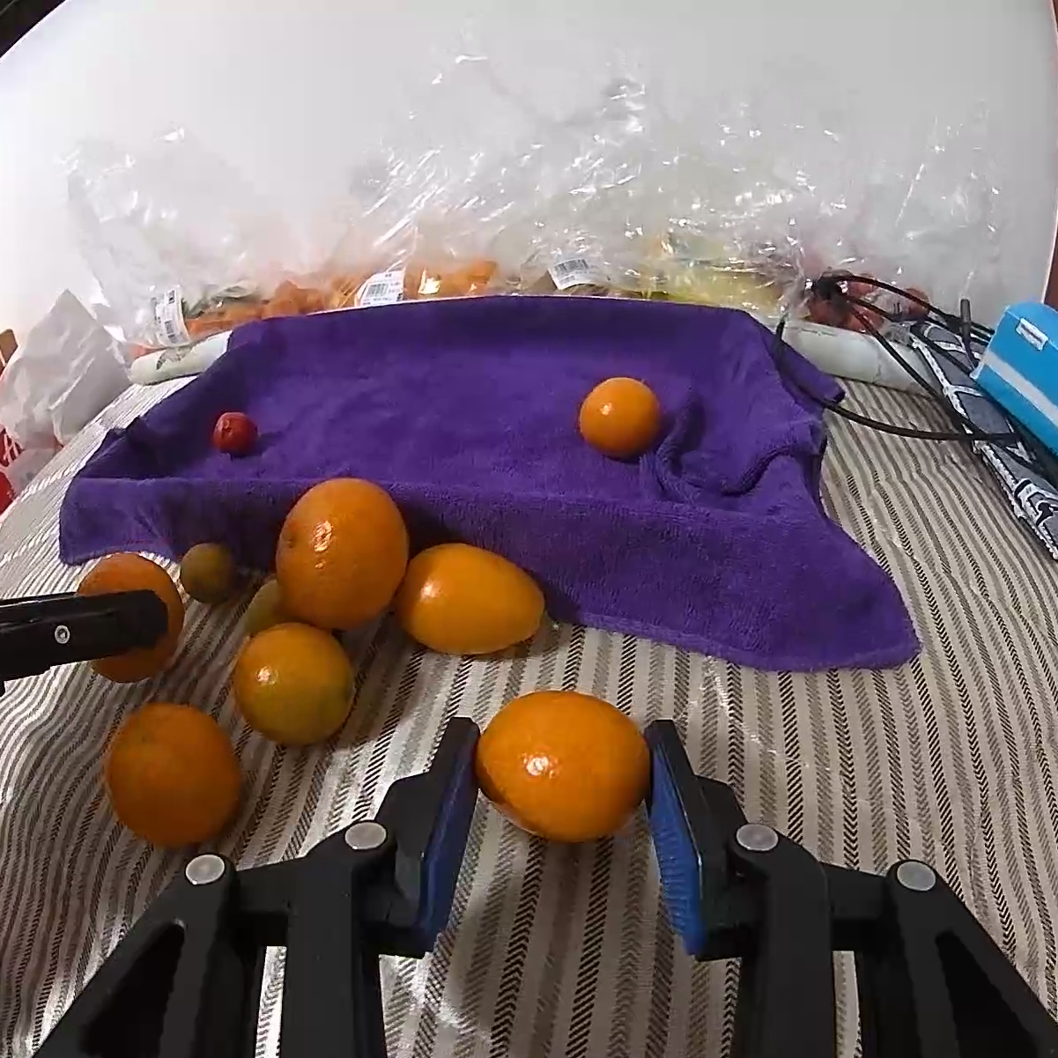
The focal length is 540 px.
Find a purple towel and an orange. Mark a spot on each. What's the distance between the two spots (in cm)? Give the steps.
Purple towel: pixel (705, 543), depth ≈ 14.2 cm
Orange: pixel (562, 762), depth ≈ 9.9 cm
Difference in the image plane ≈ 5.9 cm
Depth difference = 14.2 − 9.9 = 4.3 cm
Straight-line distance = √(difference in the image plane² + depth difference²) = √(5.9² + 4.3²) = 7.3 cm
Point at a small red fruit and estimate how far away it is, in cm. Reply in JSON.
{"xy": [234, 432], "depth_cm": 24.0}
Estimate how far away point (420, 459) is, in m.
0.230
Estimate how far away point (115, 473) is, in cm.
21.3
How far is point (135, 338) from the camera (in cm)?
36.2
